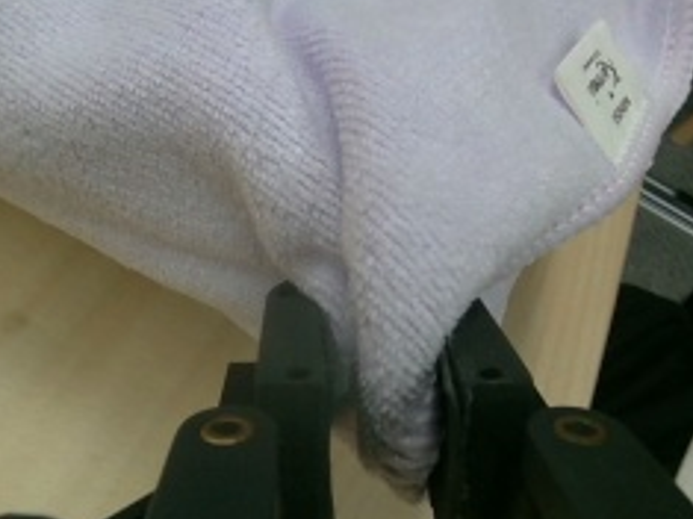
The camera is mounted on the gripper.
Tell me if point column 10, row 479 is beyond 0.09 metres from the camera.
Yes.
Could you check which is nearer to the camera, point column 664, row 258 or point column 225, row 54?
Point column 225, row 54 is closer to the camera.
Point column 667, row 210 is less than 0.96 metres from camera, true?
No.
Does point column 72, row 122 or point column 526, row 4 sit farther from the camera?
I'd go with point column 526, row 4.
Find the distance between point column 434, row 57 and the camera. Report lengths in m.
Approximately 0.108 metres.
